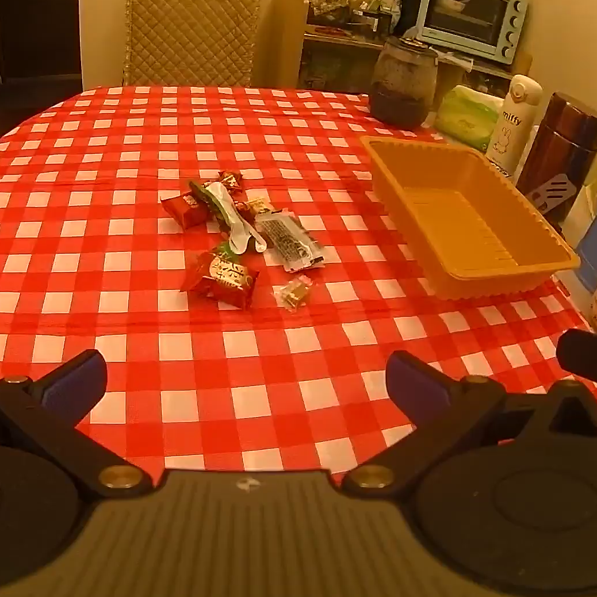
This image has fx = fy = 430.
(1) To push the brown flask off the farther of the photo's left and right edges, which side of it do I poke, left or right?
Solution: Right
(2) Which would a vertical shutter slit moving right-to-left across the frame expose first, the brown flask or the red snack packet located at (218,278)?
Solution: The brown flask
(3) Is the orange tray located at (474,234) closer to the image's left edge than to its right edge?
Solution: No
